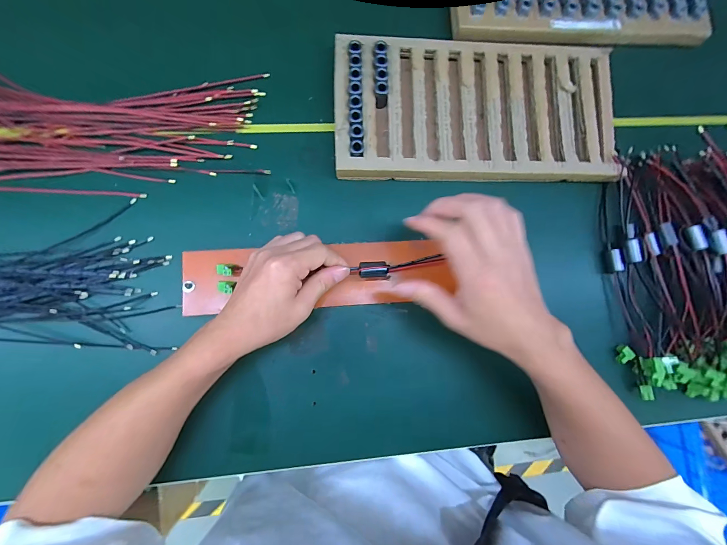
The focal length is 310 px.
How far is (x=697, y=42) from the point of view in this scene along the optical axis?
16.90 inches

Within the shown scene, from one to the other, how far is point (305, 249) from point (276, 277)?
1.62 inches

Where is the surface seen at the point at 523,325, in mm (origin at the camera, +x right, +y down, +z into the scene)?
(137, 45, 261)

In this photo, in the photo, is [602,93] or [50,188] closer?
[50,188]

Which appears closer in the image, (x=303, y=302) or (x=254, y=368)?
(x=303, y=302)

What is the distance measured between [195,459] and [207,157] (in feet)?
1.09

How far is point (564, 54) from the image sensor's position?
398mm

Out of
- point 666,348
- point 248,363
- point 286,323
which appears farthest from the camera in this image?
point 666,348

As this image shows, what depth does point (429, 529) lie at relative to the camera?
265mm

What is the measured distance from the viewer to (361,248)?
419 mm

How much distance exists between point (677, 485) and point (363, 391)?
301 mm

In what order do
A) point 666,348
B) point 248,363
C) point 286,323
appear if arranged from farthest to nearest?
point 666,348 → point 248,363 → point 286,323

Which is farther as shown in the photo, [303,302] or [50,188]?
[50,188]

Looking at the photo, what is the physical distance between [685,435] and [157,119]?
1.18m

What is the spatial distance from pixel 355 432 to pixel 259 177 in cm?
31.8

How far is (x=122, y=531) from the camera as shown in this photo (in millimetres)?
256

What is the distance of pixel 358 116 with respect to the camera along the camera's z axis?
0.36 meters

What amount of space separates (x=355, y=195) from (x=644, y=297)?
0.38 meters

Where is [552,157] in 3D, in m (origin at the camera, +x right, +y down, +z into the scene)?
(0.233, -0.141, 0.377)

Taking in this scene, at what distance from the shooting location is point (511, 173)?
375 millimetres

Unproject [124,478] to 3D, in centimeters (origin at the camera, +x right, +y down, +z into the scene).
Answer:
(-21.8, 18.7, 27.9)

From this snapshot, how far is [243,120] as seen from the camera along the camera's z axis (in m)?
0.37

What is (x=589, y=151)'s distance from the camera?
389mm
